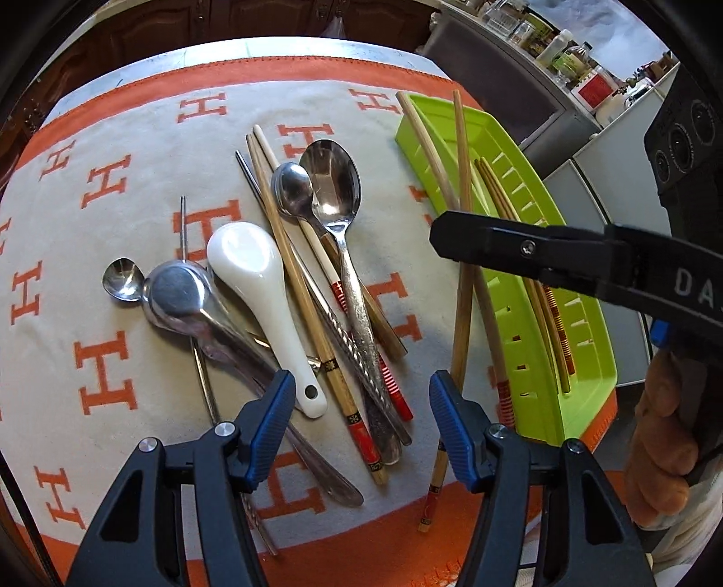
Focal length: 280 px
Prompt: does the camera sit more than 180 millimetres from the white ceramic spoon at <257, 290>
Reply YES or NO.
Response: NO

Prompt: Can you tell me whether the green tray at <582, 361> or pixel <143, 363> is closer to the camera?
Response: pixel <143, 363>

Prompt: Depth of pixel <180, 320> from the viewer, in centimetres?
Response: 11.0 centimetres

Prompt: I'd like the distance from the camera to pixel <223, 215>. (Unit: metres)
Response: 0.154 metres

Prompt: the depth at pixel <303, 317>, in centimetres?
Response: 14.8 centimetres

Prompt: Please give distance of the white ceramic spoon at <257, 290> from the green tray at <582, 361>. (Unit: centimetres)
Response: 27.9 centimetres

